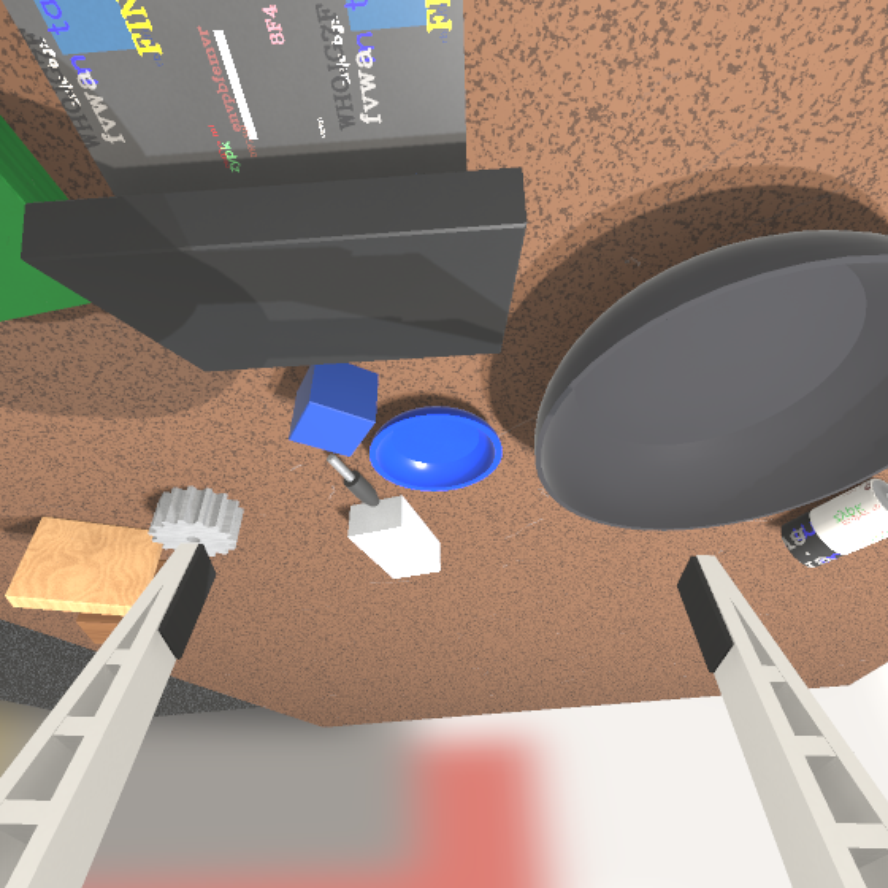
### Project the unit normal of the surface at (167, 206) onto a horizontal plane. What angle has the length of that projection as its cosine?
27°

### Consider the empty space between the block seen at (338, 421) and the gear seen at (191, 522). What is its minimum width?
8.6 centimetres

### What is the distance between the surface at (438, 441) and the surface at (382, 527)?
5.8 centimetres

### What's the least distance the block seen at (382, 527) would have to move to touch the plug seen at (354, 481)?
0.6 centimetres

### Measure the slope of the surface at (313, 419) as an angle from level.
1°

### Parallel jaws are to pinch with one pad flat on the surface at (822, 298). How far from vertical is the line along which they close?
0°

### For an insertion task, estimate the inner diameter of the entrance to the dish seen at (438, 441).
4.8 centimetres

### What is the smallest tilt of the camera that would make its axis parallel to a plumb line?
54°

